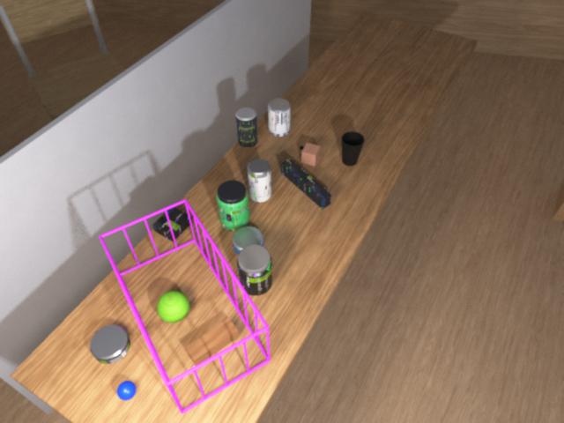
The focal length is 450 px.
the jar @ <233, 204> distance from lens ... 1.2m
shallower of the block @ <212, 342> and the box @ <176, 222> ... the block
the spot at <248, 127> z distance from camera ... 1.4m
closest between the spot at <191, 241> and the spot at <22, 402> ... the spot at <191, 241>
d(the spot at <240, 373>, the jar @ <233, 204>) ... 0.4m
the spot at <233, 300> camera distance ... 1.1m
